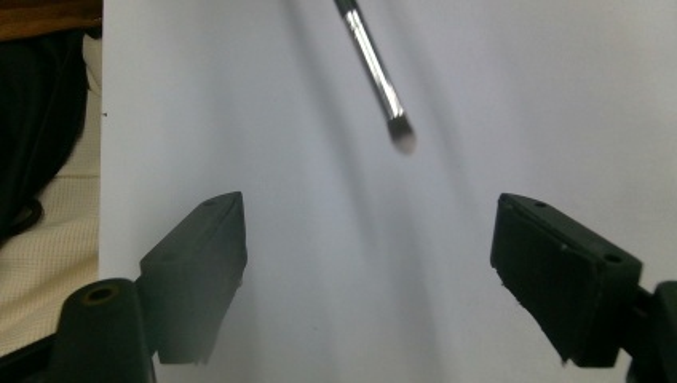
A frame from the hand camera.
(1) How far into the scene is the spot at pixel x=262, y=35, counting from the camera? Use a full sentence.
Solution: In camera coordinates, the spot at pixel x=262, y=35 has a depth of 18.5 cm.
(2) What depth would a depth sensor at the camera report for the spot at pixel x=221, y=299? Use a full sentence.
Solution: From where the picture was taken, the spot at pixel x=221, y=299 is about 8.1 cm away.
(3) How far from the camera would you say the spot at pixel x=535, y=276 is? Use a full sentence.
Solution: In camera coordinates, the spot at pixel x=535, y=276 has a depth of 8.0 cm.
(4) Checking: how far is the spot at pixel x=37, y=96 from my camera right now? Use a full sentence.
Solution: The distance from the camera to the spot at pixel x=37, y=96 is 23.8 cm.
